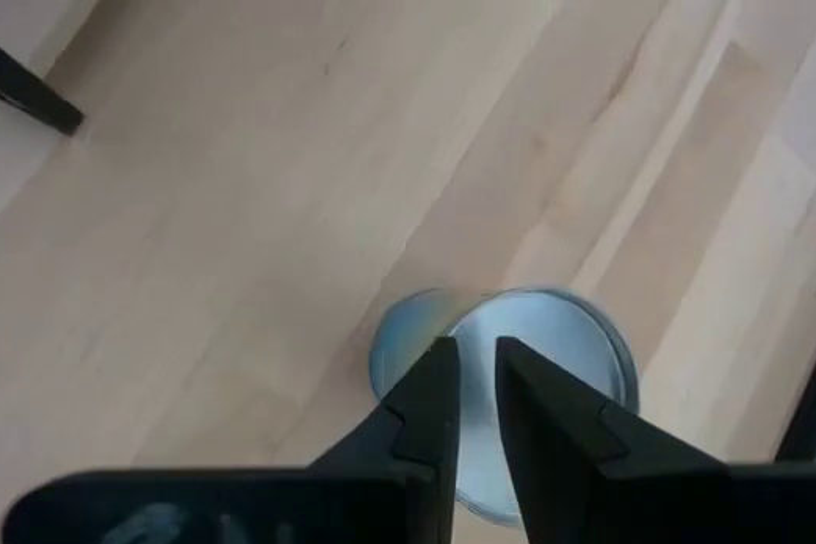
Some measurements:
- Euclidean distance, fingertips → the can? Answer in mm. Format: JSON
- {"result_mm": 38}
